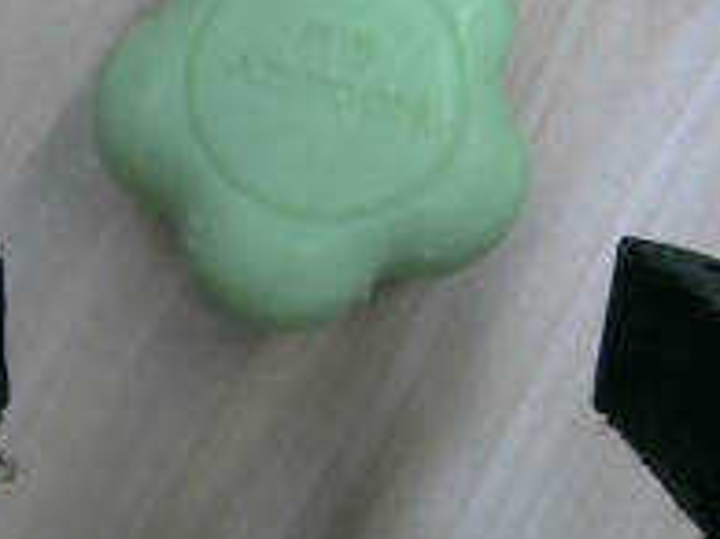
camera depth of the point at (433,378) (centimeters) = 15
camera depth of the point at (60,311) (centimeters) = 14
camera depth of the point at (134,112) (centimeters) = 11
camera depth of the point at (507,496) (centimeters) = 15
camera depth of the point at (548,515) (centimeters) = 15
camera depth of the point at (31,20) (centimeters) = 14
